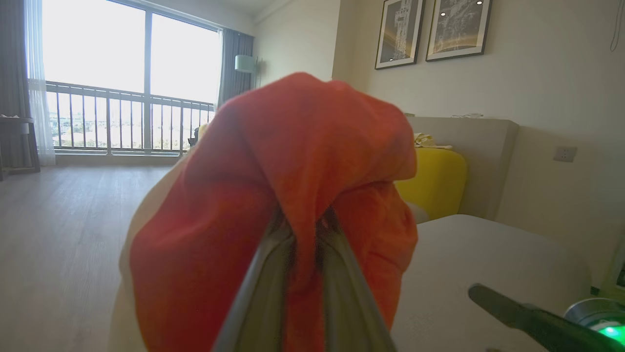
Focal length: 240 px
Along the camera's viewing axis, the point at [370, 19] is 7.9 ft out.
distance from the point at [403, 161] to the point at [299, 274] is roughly 0.2 ft
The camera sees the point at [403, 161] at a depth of 0.4 ft.
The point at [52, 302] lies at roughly 2.6 ft from the camera.
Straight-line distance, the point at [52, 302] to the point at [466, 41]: 8.7 ft.
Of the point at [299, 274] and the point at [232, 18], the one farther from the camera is the point at [232, 18].
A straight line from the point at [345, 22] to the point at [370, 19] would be 0.8 ft long.
